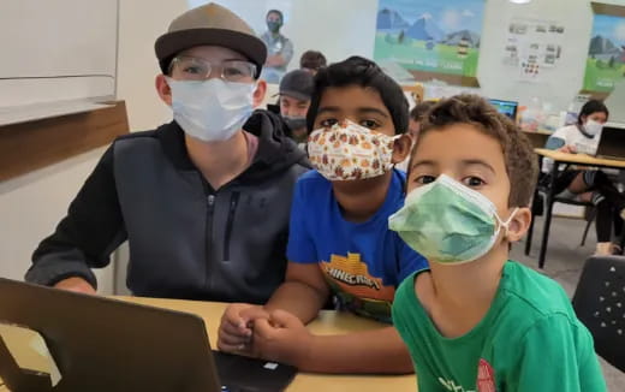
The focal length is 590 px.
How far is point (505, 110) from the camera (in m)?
5.910
